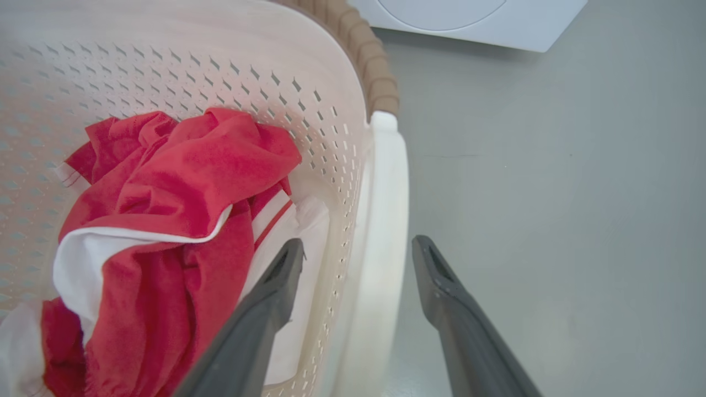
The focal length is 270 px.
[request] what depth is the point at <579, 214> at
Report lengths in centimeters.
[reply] About 21.6 centimeters.
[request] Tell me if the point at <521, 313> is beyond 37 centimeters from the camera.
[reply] No.
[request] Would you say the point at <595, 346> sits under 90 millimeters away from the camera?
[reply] No.
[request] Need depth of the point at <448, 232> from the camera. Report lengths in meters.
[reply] About 0.216 meters.
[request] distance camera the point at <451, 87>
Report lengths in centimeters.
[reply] About 24.5 centimeters.
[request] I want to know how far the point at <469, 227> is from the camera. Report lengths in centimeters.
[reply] About 21.8 centimeters.
